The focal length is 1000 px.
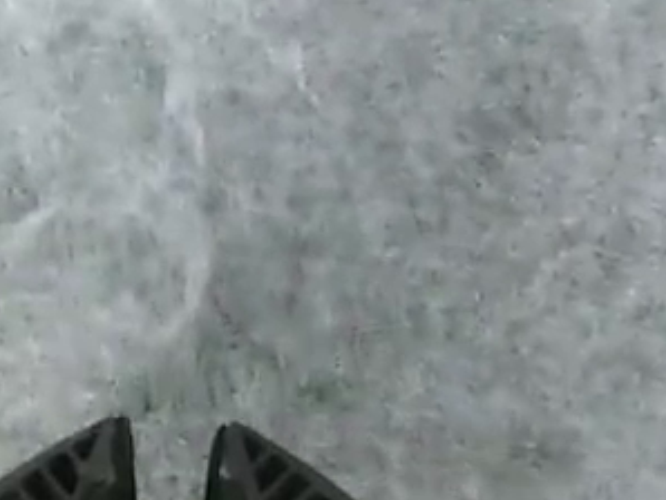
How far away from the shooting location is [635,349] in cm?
17.5

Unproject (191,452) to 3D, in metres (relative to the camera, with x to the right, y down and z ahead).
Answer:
(-0.023, 0.033, 0.160)

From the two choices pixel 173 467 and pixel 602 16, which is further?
pixel 602 16

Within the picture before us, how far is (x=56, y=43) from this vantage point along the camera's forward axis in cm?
16.5

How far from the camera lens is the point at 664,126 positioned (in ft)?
0.597

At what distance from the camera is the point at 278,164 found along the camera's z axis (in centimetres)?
16.9

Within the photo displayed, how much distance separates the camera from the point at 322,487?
117 millimetres

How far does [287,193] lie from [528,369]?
5.0cm

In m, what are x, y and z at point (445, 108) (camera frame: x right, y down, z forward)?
(0.019, -0.024, 0.176)

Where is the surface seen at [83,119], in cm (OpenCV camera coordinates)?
(-4.1, -2.2, 16.4)

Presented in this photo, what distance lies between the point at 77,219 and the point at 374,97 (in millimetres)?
54

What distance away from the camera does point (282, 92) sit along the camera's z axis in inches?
6.71

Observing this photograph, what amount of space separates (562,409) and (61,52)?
10.2cm

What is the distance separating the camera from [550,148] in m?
0.178

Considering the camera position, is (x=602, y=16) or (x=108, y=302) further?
(x=602, y=16)

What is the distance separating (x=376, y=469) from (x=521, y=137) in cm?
6.1

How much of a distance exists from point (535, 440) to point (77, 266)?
81mm

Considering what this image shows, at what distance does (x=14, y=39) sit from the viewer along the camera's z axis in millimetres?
164

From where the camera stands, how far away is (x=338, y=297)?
0.550ft
